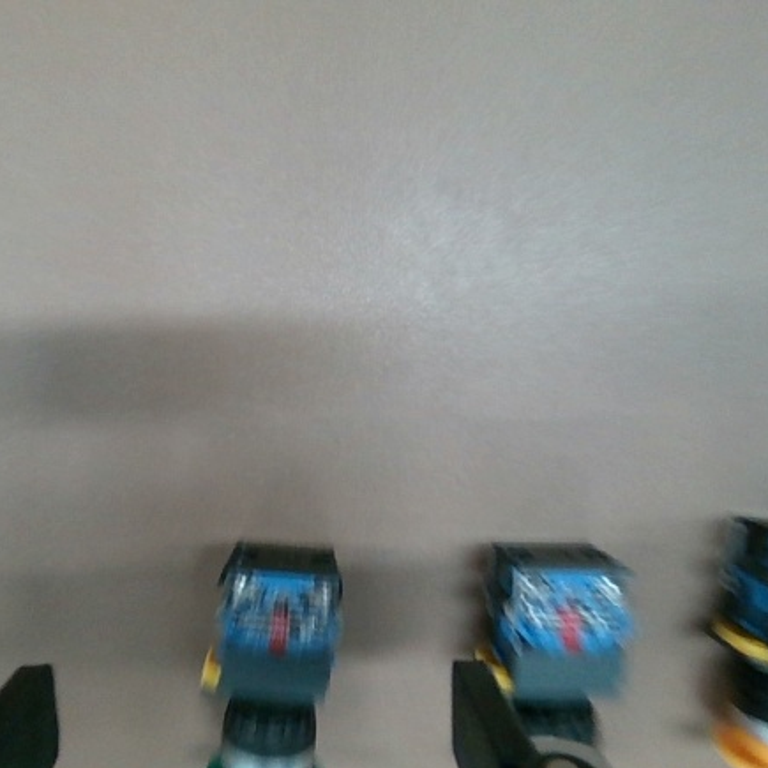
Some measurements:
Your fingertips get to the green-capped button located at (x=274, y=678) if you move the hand 0 inches to the right, 1 inch down and 1 inch forward.
